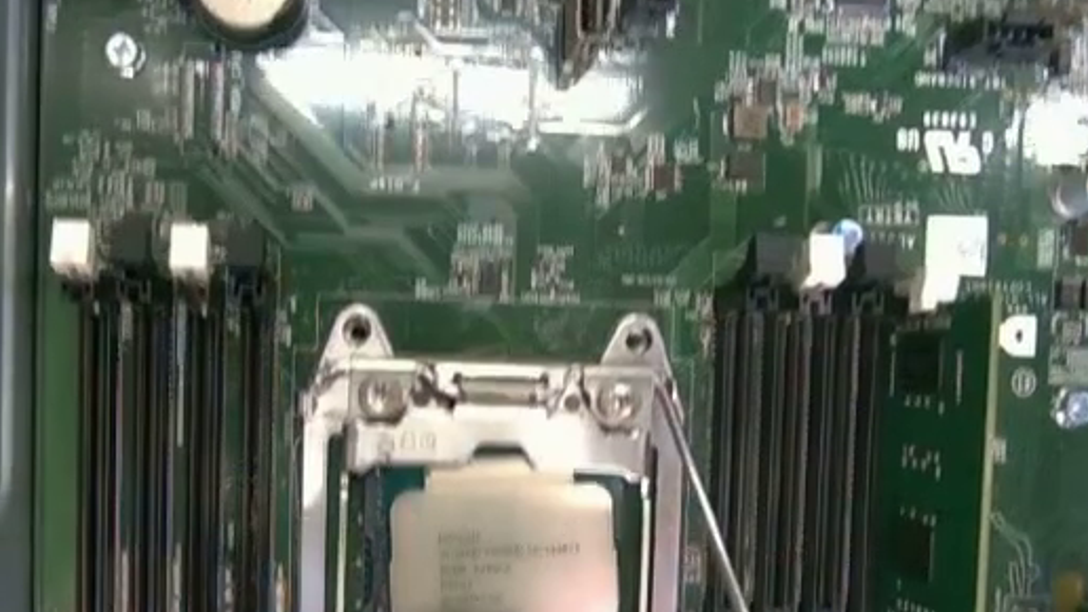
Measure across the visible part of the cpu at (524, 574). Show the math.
Physical size ≈ 4.5 cm
Edges: (391, 574), (618, 574)
Size in the image = 618 − 391 = 227 px
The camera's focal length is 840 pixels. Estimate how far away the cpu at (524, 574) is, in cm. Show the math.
Distance from the camera = focal length × physical size / size in the image = 840 × 4.5 / 227 = 16.7 cm
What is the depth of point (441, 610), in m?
0.16
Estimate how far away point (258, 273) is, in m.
0.15
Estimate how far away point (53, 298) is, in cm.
16.2
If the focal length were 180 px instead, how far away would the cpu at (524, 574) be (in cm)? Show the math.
Distance from the camera = focal length × physical size / size in the image = 180 × 4.5 / 227 = 3.6 cm
